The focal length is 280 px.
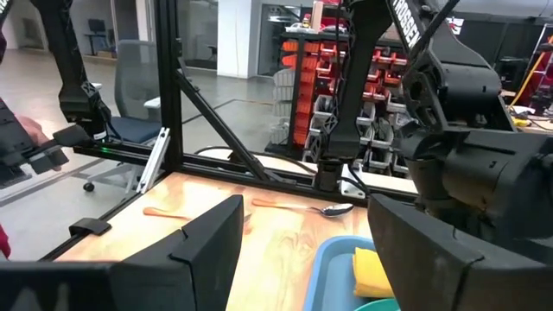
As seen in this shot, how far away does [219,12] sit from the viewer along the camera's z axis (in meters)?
5.33

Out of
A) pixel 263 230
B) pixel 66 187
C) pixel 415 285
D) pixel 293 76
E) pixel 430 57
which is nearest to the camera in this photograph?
pixel 415 285

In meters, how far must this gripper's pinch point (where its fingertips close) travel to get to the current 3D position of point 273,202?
0.47

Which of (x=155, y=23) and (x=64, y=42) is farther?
(x=64, y=42)

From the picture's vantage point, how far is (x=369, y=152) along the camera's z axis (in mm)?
2166

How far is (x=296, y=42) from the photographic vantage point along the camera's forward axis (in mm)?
2416

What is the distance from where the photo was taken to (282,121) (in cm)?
282.5

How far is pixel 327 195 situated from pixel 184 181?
317 mm

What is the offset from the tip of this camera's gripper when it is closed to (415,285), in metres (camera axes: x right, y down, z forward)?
(0.027, 0.017, -0.033)

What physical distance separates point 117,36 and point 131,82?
3.62 meters

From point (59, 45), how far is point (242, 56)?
205.62 inches

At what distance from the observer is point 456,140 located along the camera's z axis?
24.1cm

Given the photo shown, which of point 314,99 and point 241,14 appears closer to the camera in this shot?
point 314,99

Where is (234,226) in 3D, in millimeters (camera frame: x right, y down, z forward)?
(-14, 22, 89)

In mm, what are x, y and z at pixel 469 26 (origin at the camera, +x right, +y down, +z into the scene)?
(2621, -1786, 3778)

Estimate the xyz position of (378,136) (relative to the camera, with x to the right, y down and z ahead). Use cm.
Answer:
(78.0, -15.6, 217.0)

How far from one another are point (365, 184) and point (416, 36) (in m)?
0.40

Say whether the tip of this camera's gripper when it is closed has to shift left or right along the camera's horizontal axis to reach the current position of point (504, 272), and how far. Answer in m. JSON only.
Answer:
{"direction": "right", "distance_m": 0.030}

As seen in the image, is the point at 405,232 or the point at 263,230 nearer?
the point at 405,232

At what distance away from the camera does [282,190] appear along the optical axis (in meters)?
0.61

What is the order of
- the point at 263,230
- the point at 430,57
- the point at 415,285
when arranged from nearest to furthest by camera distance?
1. the point at 415,285
2. the point at 430,57
3. the point at 263,230

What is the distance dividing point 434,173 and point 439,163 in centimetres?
1.2

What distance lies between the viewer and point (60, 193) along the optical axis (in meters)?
1.97

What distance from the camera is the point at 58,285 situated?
3.5 cm

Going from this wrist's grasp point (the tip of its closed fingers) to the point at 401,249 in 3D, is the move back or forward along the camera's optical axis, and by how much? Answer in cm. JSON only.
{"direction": "back", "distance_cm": 2.7}

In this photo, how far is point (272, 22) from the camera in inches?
214.52

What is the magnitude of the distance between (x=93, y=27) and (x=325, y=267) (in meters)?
5.91
